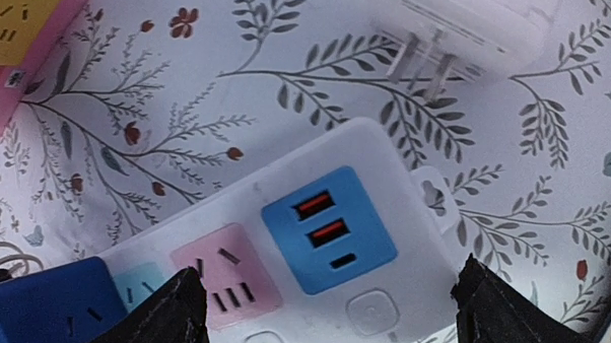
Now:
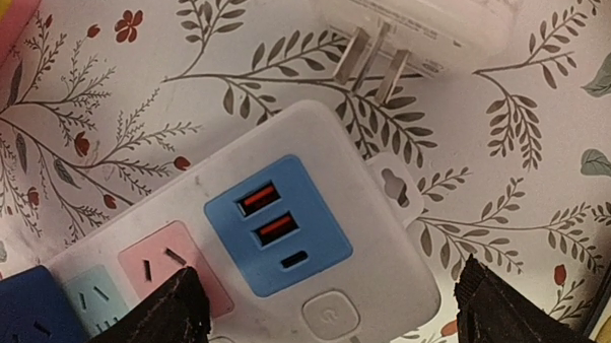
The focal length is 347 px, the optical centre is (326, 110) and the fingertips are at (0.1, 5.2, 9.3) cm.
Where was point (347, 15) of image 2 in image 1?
[402, 21]
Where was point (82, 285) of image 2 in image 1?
[131, 280]
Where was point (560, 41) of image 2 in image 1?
[587, 51]
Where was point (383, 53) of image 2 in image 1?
[429, 57]
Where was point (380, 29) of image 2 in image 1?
[433, 35]
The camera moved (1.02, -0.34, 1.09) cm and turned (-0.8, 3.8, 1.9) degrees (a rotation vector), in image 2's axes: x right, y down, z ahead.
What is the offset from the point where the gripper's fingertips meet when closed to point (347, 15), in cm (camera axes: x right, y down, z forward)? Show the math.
Match in image 1: (402, 21)
Lens distortion: too large to triangulate
Estimated depth ≈ 9.8 cm
Right of the camera = (x - centre x) × depth / focal length = (347 - 326) × 9.8 / 347 = 0.6 cm
Down from the camera = (y - centre y) × depth / focal length = (15 - 110) × 9.8 / 347 = -2.7 cm
From the fingertips = (right, down, depth) - fingertips = (0.6, -2.7, 9.8) - (0.1, 5.2, 9.3) = (0.5, -7.9, 0.5) cm
Would the fingertips close on that exact spot? no
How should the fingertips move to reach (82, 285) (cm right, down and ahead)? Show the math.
Match in image 1: (131, 280)
Lens distortion: too large to triangulate
Estimated depth ≈ 9.8 cm
Right of the camera ≈ -9.3 cm
Down from the camera ≈ 6.7 cm
From the fingertips = (right, down, depth) - fingertips = (-9.3, 6.7, 9.8) - (0.1, 5.2, 9.3) = (-9.4, 1.5, 0.5) cm
Would the fingertips close on that exact spot? no
